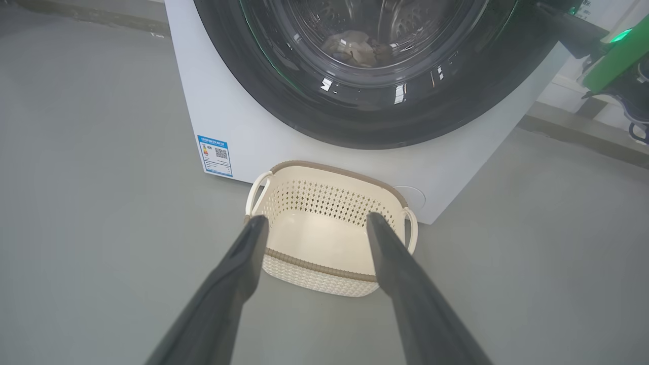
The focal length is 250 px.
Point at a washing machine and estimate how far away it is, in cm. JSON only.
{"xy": [384, 89], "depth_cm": 37.2}
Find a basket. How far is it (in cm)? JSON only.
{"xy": [316, 202], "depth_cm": 55.7}
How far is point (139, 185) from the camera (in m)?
0.553
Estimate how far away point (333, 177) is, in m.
0.509
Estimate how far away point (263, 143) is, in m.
0.486
